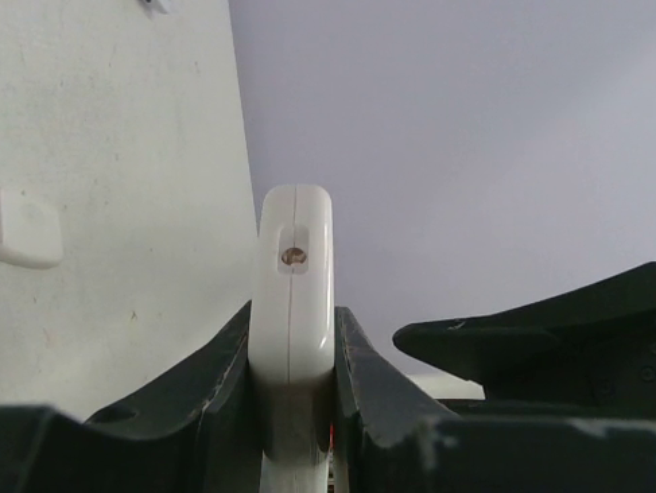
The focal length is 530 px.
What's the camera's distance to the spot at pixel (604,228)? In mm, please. about 788 millimetres
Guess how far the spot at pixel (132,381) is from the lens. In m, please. about 0.377 metres
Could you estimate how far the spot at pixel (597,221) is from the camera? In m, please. about 0.788 metres
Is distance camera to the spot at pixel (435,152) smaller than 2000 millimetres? yes
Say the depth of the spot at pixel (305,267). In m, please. about 0.110 metres
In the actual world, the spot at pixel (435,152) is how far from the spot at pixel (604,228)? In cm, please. about 27.4 centimetres
